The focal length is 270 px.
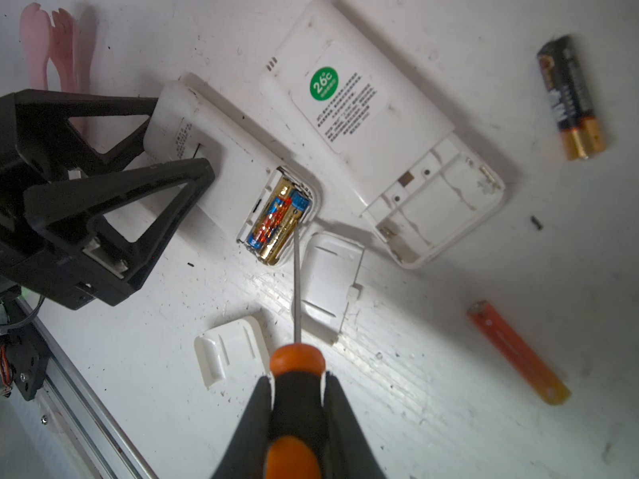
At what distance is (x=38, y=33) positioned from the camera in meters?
0.189

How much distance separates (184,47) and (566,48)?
0.210 metres

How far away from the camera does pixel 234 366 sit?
0.181 m

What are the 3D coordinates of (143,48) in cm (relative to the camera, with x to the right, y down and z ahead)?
(-13.7, -13.9, 19.6)

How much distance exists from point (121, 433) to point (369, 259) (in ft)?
0.912

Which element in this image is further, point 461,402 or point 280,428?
point 461,402

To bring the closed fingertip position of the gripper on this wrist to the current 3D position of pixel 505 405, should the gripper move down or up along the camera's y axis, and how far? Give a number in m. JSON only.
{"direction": "down", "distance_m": 0.020}

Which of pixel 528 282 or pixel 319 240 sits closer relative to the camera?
pixel 528 282

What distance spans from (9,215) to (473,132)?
0.212 meters

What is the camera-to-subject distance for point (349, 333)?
0.497ft

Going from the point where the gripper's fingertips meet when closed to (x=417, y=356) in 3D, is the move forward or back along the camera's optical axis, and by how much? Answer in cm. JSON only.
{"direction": "forward", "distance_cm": 4.5}

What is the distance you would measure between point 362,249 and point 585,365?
0.098m

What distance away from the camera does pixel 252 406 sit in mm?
68

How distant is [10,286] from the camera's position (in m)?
0.131

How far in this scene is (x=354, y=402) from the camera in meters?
0.153

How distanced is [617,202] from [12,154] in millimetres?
261

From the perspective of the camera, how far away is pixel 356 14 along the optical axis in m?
0.139

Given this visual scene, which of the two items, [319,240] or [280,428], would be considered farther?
[319,240]

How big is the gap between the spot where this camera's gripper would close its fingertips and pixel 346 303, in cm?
6.2

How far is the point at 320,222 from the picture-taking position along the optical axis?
6.05 inches

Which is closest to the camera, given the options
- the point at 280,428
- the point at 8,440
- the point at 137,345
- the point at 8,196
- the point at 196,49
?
the point at 280,428

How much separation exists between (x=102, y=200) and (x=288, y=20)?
0.135m

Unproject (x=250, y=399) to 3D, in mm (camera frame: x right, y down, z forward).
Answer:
(-19, 40, 71)

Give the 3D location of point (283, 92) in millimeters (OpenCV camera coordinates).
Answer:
(-19, -72, 138)

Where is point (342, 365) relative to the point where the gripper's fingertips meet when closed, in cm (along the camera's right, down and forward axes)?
(2.1, 1.7, 5.9)

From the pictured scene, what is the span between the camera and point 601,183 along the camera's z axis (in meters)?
0.112

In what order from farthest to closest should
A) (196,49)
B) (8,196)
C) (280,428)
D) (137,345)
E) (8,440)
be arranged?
(8,440), (137,345), (196,49), (8,196), (280,428)
